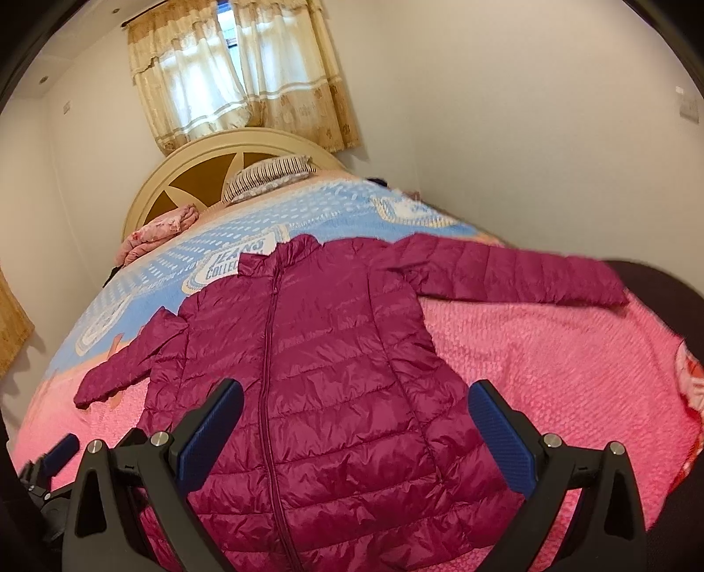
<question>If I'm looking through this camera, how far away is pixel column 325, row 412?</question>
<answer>293 millimetres</answer>
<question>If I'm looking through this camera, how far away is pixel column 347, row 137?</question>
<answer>1780 millimetres</answer>
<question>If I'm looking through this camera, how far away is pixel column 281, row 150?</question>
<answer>1683 millimetres</answer>
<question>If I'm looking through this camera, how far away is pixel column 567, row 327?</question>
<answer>304 millimetres</answer>
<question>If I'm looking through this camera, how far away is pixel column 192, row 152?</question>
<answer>1471 millimetres</answer>
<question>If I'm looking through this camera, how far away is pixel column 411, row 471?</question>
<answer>214 millimetres</answer>
